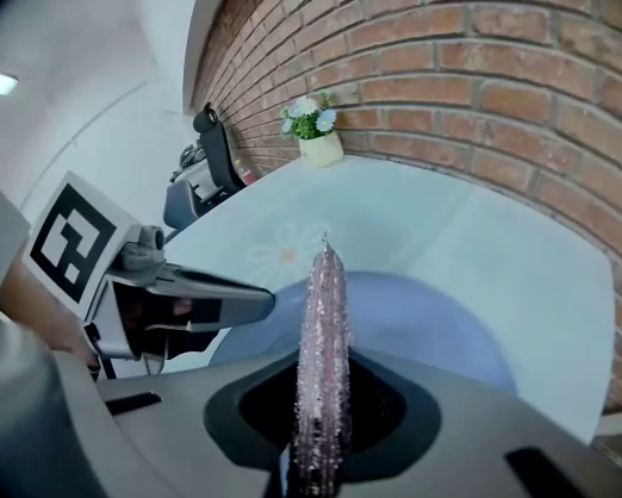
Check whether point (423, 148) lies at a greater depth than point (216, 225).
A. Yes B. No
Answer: B.
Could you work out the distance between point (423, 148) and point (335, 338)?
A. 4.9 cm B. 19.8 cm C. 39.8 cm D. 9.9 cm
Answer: C.
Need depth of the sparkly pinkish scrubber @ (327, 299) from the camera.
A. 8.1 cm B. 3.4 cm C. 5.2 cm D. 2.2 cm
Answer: A.
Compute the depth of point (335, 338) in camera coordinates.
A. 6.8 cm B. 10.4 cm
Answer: A.
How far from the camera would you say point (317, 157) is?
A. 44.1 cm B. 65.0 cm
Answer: A.
